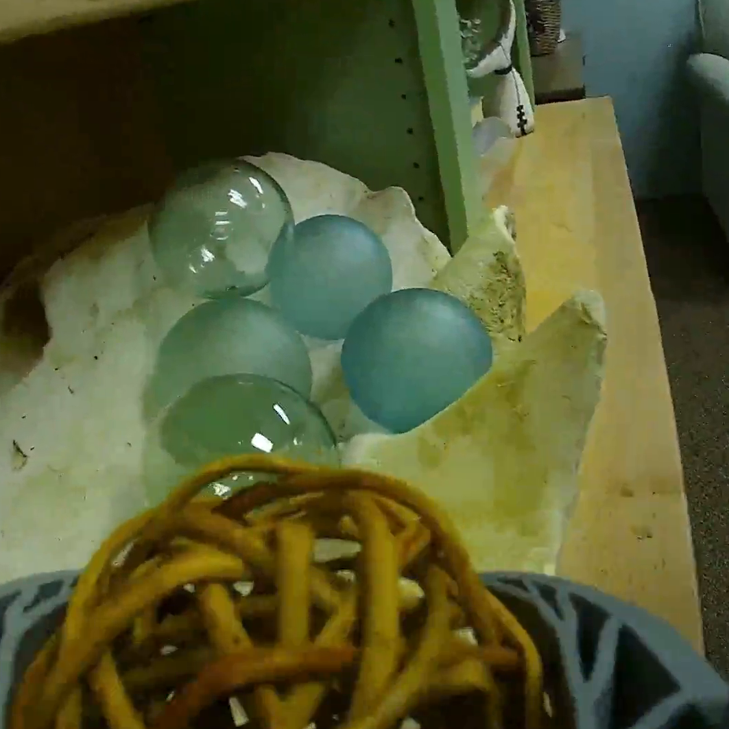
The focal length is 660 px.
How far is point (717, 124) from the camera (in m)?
2.030
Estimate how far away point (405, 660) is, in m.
0.081
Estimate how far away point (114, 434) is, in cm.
41.7
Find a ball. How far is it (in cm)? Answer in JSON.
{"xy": [415, 351], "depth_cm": 36.9}
